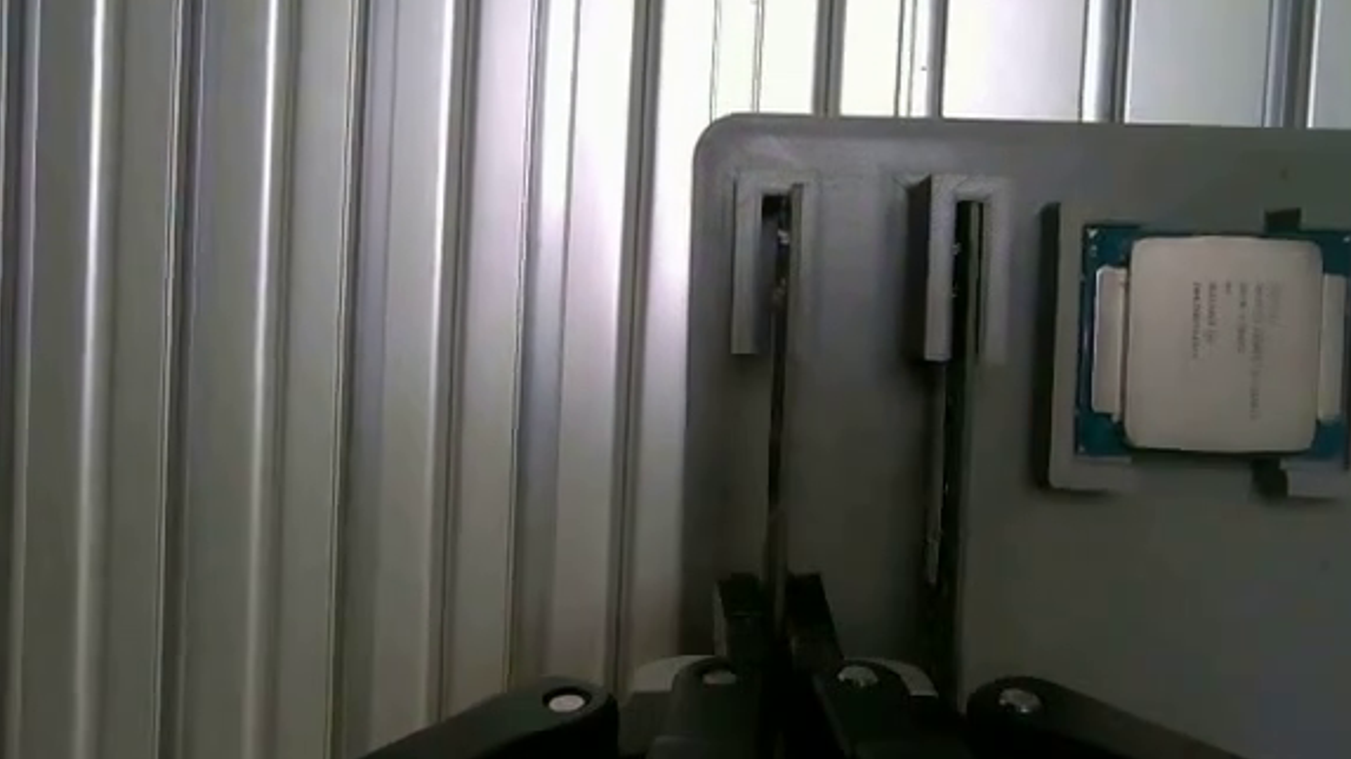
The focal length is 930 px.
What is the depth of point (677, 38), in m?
0.203
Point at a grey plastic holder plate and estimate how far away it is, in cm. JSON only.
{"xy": [1272, 628], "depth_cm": 19.3}
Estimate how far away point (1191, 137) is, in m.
0.192
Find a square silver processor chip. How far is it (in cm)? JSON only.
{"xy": [1224, 309], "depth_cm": 17.8}
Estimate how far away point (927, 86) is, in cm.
20.2
